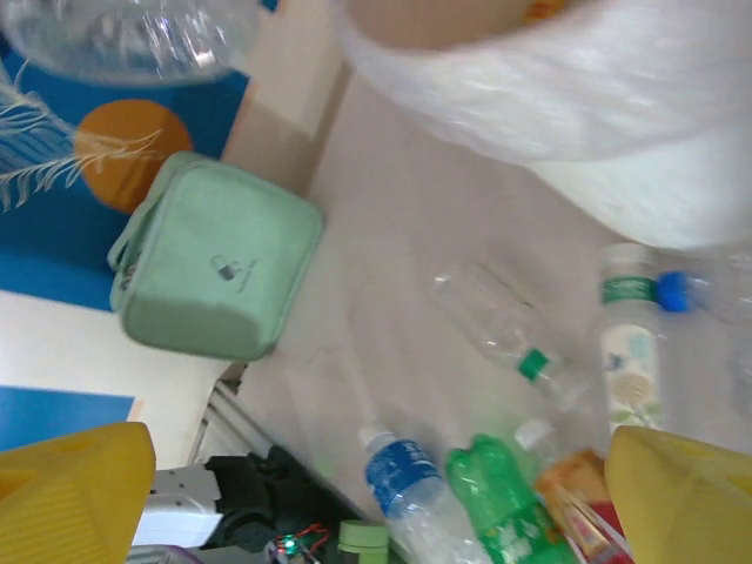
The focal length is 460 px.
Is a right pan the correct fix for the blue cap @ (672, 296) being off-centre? yes
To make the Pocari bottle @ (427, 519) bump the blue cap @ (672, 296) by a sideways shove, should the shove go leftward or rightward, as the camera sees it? rightward
